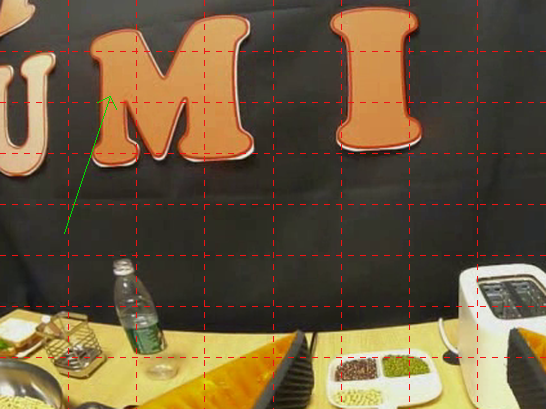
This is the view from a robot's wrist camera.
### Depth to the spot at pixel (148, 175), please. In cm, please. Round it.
About 82 cm.

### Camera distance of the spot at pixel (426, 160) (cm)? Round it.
About 73 cm.

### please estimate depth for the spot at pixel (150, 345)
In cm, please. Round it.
About 60 cm.

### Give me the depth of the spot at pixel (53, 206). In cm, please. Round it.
About 88 cm.

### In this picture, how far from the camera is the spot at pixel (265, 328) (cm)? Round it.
About 83 cm.

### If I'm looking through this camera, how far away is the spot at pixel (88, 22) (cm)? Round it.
About 81 cm.

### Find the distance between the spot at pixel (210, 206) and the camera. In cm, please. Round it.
About 81 cm.

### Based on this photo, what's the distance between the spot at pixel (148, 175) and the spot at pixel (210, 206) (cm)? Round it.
About 15 cm.

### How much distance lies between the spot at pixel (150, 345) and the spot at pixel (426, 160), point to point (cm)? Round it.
About 61 cm.

